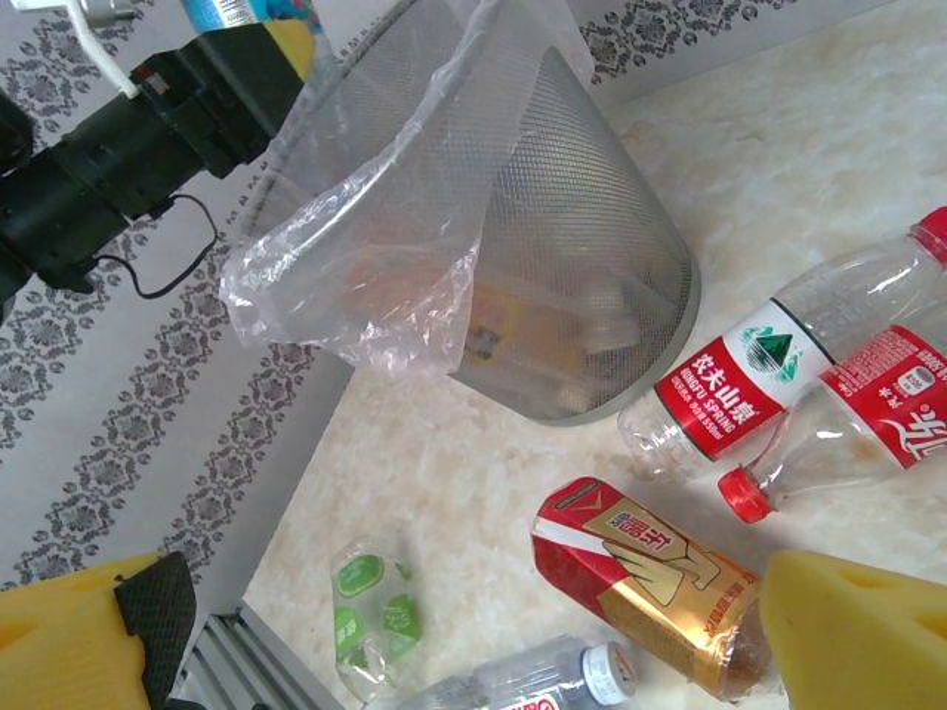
> If each object's y is its pixel distance from the top edge of the image, which is nearer zero, the white cap near [610, 679] or the bottle near [869, 420]?
A) the bottle
B) the white cap
A) the bottle
> Trading the positions of the bottle near [869, 420] and the white cap near [610, 679], which of them, the white cap near [610, 679] or the bottle near [869, 420], moves to the right?
A) the white cap
B) the bottle
A) the white cap
> With y measured upward from the image's bottom edge, which of the bottle near [869, 420] or the white cap near [610, 679] comes first when sorting by y ascending?
A) the white cap
B) the bottle
A) the white cap
> Choose false or true: the white cap near [610, 679] is to the right of the bottle near [869, 420].
A) false
B) true
A) false
